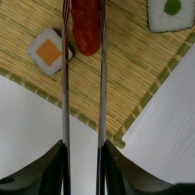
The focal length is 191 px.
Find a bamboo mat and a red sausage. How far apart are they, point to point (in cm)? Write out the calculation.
Bamboo mat: pixel (137, 80), depth: about 22.1 cm
Red sausage: pixel (87, 27), depth: about 18.1 cm
Offset across the image: about 7.3 cm
Depth offset = 22.1 - 18.1 = 4.0 cm
Straight-line distance = sqrt(offset across the image^2 + depth offset^2) = sqrt(7.3^2 + 4.0^2) = 8.3 cm
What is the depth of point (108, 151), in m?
0.118
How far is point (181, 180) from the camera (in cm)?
27.3
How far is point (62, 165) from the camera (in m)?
0.119
